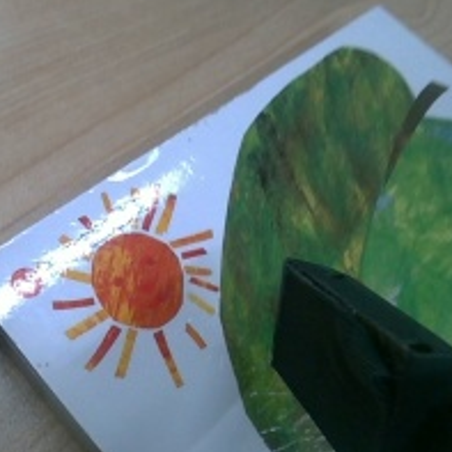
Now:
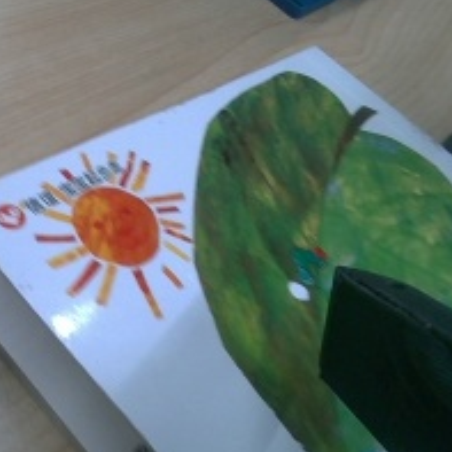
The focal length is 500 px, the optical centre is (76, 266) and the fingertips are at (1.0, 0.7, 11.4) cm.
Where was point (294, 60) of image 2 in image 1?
[352, 29]
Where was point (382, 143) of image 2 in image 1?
[449, 131]
